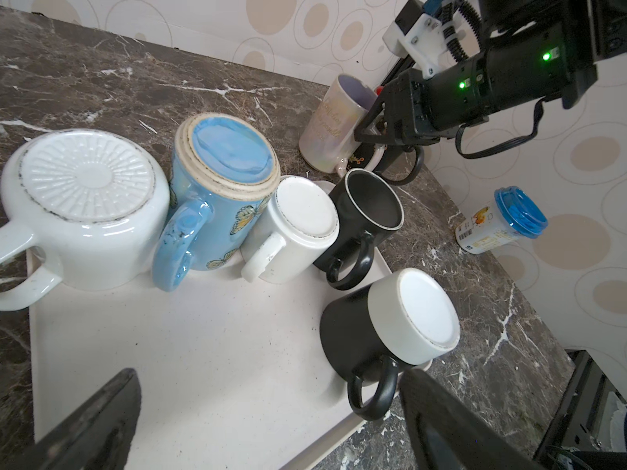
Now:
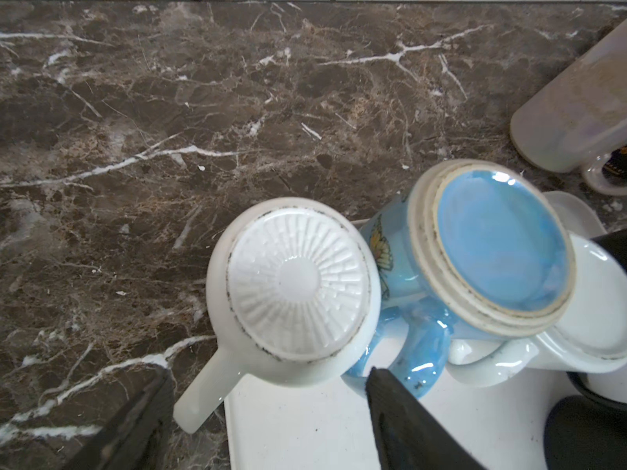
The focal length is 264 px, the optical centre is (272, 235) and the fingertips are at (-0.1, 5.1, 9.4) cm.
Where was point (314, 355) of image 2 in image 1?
[100, 218]
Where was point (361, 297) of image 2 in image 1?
[147, 190]
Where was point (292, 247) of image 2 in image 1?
[91, 156]
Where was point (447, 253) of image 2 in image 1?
[195, 150]
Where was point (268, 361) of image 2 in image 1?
[55, 221]
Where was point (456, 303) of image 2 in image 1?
[201, 177]
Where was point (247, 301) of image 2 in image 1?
[40, 185]
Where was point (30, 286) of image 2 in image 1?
out of view
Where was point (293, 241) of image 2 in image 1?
[92, 153]
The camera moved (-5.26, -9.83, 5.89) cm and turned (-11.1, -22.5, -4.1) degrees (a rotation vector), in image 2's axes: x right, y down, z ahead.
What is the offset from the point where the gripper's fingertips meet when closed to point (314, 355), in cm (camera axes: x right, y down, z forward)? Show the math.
In image 1: (100, 218)
Lens distortion: small
With the camera's turn undone = (100, 218) rotated by (11.1, 22.5, 4.1) degrees = (223, 164)
Shift in y = 164 − 355 = -191 px
Pixels from centre = 164 − 235 = -71 px
Depth = (focal length × move down − pixels from centre × move ahead) ÷ shift = (264 × (-9.83) − (-71) × 5.89) ÷ (-191) = (-2595.12 − (-418.19)) ÷ (-191) = -2176.93 ÷ (-191) = 11.4 cm
Right of the camera ≈ 1.8 cm
Down from the camera ≈ 4.8 cm
Offset = (right, down, depth) − fingertips = (1.8, 4.8, 11.4) − (-0.1, 5.1, 9.4) = (1.9, -0.3, 2.0) cm
Between the fingers? no
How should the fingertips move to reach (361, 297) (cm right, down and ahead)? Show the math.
In image 1: (147, 190)
Lens distortion: small
With the camera's turn undone = (147, 190) rotated by (11.1, 22.5, 4.1) degrees = (261, 137)
Shift in y = 137 − 297 = -160 px
Pixels from centre = 137 − 235 = -98 px
Depth = (focal length × move down − pixels from centre × move ahead) ÷ shift = (264 × (-9.83) − (-98) × 5.89) ÷ (-160) = (-2595.12 − (-577.22)) ÷ (-160) = -2017.9 ÷ (-160) = 12.6 cm
Right of the camera ≈ 4.3 cm
Down from the camera ≈ 2.8 cm
Offset = (right, down, depth) − fingertips = (4.3, 2.8, 12.6) − (-0.1, 5.1, 9.4) = (4.4, -2.3, 3.2) cm
Between the fingers? no
